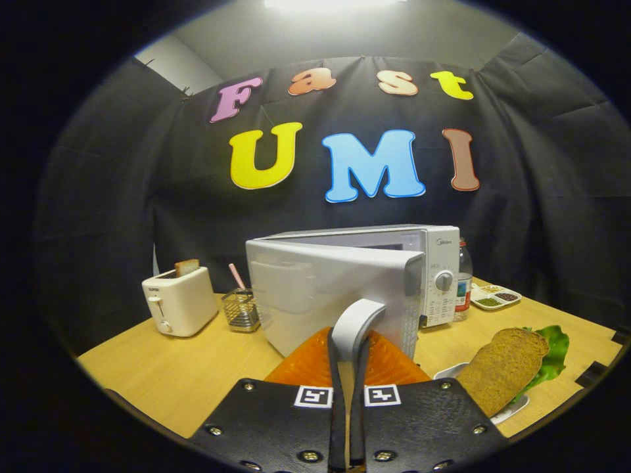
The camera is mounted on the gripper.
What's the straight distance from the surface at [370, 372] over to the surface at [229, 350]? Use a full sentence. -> A straight line from the surface at [370, 372] to the surface at [229, 350] would be 38.7 centimetres long.
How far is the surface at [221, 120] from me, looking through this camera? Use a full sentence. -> The surface at [221, 120] has a depth from the camera of 80.5 centimetres.
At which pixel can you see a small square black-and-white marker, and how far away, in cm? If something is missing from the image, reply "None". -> [313, 397], 5.6 centimetres
